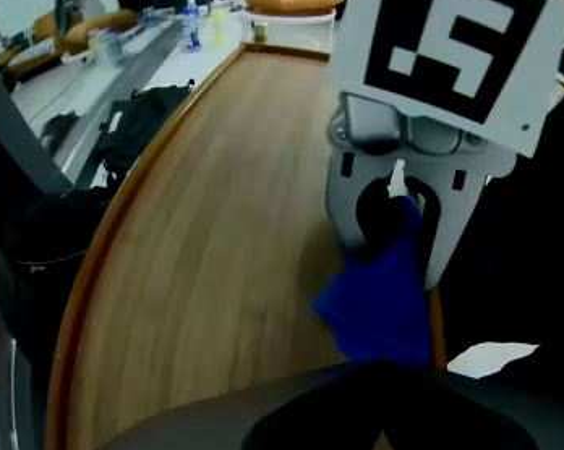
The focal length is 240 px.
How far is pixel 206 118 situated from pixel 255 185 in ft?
0.408

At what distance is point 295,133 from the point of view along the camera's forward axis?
289mm

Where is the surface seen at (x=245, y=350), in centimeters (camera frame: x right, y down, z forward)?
(-3.0, 8.9, 17.2)

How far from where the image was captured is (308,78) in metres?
0.359

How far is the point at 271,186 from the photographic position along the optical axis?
247 mm

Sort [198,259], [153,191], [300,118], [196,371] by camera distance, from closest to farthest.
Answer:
[196,371] → [198,259] → [153,191] → [300,118]

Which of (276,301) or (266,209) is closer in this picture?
(276,301)

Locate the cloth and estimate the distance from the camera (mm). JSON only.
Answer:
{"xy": [375, 300], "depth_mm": 132}

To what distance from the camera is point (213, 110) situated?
0.312 m

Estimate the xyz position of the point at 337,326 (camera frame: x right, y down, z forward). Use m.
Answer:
(0.032, 0.063, 0.142)

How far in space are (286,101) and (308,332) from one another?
0.289 m

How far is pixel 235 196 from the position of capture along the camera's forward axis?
0.793ft

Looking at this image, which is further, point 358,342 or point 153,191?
point 153,191

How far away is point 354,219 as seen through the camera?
0.503 ft

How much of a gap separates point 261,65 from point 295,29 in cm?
157.8

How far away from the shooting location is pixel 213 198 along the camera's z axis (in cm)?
24.1

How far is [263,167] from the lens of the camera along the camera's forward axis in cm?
26.1

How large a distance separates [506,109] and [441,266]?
110 millimetres
